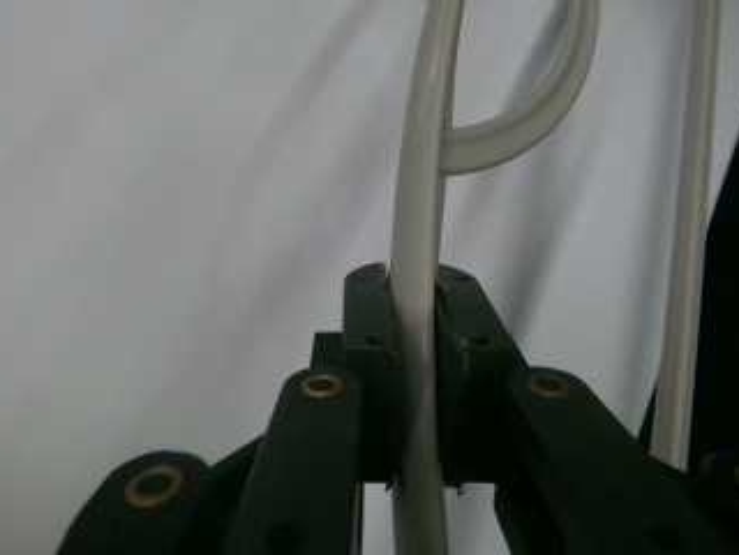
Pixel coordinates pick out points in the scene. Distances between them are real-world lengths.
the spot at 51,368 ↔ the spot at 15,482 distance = 1.7 inches.
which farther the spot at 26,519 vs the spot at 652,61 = The spot at 652,61.
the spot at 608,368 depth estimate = 7.2 inches.
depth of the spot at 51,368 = 7.6 inches.
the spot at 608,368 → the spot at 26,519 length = 8.5 inches.
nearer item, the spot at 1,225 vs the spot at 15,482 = The spot at 15,482.
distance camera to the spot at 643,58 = 8.9 inches.
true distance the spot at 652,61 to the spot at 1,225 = 11.7 inches.
